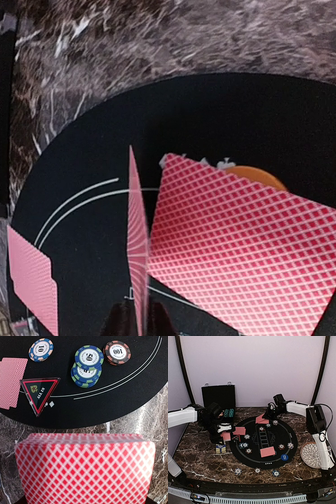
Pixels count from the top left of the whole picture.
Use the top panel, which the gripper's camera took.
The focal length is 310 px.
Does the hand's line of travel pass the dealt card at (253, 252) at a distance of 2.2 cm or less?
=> No.
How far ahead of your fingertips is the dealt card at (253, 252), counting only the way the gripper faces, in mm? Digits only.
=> 21
